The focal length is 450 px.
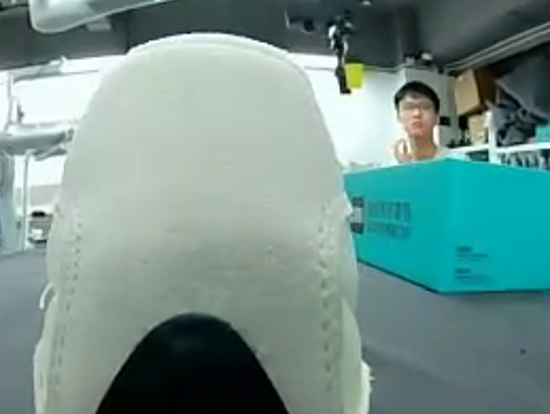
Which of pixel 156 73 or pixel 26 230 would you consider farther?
pixel 26 230

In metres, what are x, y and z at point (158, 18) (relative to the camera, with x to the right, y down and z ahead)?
(-1.257, -2.270, 4.804)

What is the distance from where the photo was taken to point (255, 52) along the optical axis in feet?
0.290

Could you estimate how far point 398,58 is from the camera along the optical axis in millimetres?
5182

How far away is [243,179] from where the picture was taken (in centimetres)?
7.7

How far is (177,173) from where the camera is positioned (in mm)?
77

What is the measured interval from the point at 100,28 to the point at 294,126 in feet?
17.744

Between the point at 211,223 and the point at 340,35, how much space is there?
635 mm

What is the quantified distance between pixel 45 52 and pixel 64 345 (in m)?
5.508

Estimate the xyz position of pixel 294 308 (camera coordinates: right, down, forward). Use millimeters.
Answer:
(3, 17, 75)

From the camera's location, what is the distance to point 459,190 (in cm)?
43.2

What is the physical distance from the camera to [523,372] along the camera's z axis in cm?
22.2

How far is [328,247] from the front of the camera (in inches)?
3.16

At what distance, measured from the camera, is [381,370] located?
0.234m

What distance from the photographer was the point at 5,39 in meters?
4.438

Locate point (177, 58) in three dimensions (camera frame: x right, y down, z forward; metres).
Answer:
(-0.018, -0.030, 0.084)

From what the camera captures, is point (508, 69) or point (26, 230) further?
point (508, 69)

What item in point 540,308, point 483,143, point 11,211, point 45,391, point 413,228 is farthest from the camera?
point 483,143

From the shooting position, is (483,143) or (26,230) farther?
(483,143)

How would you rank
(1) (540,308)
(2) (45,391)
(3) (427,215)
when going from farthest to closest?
(3) (427,215) > (1) (540,308) > (2) (45,391)

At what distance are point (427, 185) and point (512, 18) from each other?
426.4 cm

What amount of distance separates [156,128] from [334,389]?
0.058m

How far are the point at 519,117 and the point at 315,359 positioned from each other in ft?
13.266
